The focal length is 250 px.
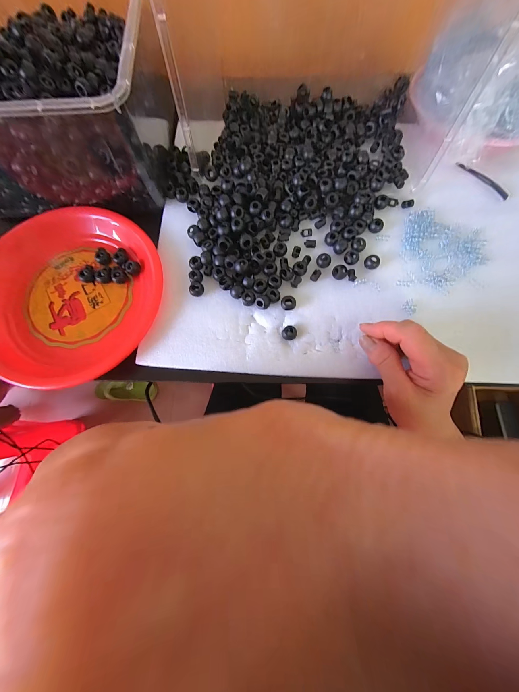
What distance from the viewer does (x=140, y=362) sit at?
0.287 meters

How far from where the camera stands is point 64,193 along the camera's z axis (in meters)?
0.307

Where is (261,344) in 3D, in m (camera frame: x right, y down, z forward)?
(0.003, -0.002, 0.292)

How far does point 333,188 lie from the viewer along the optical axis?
30.8 cm

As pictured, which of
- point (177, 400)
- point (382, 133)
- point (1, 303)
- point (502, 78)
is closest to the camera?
point (502, 78)

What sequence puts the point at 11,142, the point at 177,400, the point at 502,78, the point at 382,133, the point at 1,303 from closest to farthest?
1. the point at 502,78
2. the point at 11,142
3. the point at 1,303
4. the point at 382,133
5. the point at 177,400

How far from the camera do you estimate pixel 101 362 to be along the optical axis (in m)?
0.284

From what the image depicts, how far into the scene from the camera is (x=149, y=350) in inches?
11.34

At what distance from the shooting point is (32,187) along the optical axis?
298 millimetres

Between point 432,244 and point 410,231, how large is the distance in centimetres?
3.1

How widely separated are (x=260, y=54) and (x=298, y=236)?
24.9 cm

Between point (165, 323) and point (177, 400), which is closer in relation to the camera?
point (165, 323)

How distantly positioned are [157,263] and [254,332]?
0.147m

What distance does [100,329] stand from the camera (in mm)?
305

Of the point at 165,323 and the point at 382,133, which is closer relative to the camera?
the point at 165,323

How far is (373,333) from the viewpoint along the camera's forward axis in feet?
0.800

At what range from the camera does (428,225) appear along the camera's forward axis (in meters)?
0.312

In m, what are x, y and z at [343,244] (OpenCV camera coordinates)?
(0.104, -0.126, 0.306)

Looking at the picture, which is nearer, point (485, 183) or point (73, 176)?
point (73, 176)

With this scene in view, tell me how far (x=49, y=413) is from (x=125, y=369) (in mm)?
1017

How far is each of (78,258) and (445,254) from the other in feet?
1.546

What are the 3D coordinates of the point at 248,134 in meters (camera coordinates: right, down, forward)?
(-0.016, -0.294, 0.342)

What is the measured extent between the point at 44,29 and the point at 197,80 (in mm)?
174
